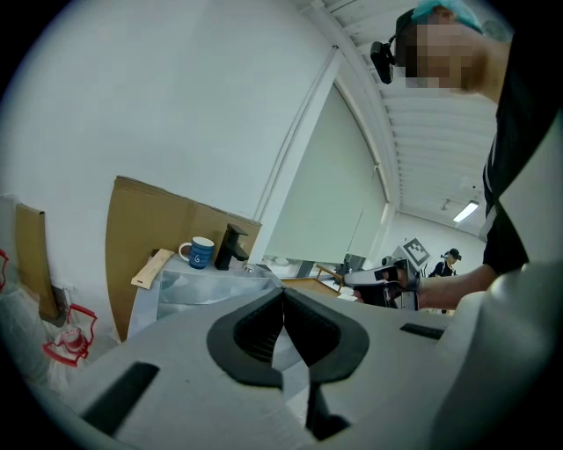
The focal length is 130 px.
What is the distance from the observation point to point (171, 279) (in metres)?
0.310

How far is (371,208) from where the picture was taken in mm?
2375

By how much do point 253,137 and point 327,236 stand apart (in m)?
1.269

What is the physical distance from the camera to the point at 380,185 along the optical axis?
2497 millimetres

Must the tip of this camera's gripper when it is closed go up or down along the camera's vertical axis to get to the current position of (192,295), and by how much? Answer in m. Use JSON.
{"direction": "down", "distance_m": 0.192}

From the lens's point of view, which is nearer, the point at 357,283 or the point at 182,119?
the point at 357,283

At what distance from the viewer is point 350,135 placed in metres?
1.321

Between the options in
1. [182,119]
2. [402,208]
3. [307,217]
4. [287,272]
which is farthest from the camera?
[402,208]

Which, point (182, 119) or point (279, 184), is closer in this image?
point (182, 119)

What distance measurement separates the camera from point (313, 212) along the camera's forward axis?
1.195m

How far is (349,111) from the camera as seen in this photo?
1.216 metres

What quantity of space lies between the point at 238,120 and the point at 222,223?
1.463 feet

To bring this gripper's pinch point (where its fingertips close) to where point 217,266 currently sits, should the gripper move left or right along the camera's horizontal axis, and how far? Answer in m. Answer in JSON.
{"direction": "left", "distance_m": 0.246}

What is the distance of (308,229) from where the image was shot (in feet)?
3.970

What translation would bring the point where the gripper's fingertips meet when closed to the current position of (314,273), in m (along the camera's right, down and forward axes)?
(0.408, 0.604, 1.503)

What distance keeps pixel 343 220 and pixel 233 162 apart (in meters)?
1.519

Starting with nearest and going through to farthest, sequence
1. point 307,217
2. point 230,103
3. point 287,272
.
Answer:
1. point 230,103
2. point 307,217
3. point 287,272

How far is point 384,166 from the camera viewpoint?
6.843ft

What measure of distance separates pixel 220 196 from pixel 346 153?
4.768 ft

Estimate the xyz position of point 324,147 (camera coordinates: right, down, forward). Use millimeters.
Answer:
(382, -688, 1080)

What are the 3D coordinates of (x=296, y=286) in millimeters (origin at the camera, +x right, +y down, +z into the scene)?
(99, 457, 883)

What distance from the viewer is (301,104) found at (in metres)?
0.622

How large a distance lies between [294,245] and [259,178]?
2.326 feet

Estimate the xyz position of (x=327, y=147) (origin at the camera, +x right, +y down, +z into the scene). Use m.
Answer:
(0.426, -0.709, 1.108)

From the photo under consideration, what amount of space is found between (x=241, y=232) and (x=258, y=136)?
443 mm

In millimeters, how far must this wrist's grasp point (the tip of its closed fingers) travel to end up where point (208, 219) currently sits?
476

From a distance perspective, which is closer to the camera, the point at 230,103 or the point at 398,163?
the point at 230,103
